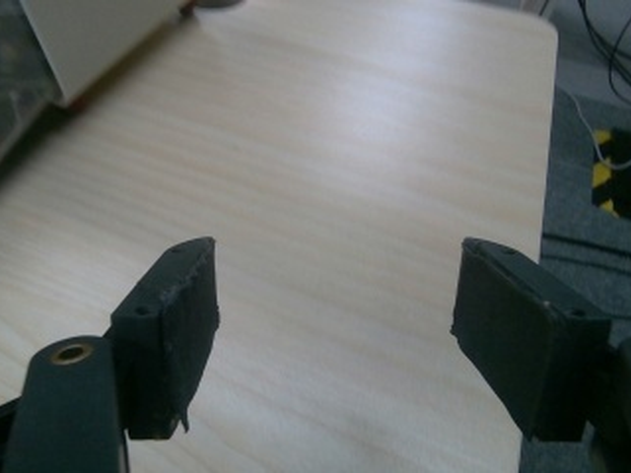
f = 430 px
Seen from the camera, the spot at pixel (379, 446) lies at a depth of 5.8 in.
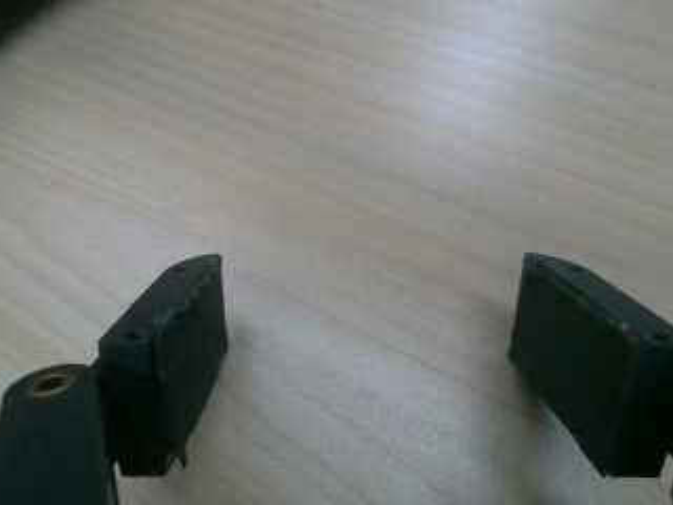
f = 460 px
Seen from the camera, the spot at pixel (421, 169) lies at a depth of 5.3 in.
